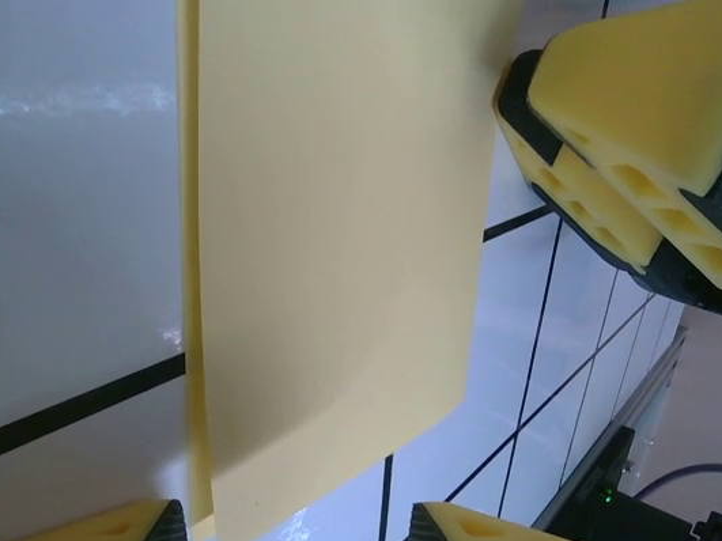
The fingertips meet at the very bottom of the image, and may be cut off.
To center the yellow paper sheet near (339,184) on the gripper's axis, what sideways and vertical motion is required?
Right by 0.8 cm, then up by 5.2 cm.
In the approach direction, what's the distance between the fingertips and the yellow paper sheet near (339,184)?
Approx. 3.4 cm.
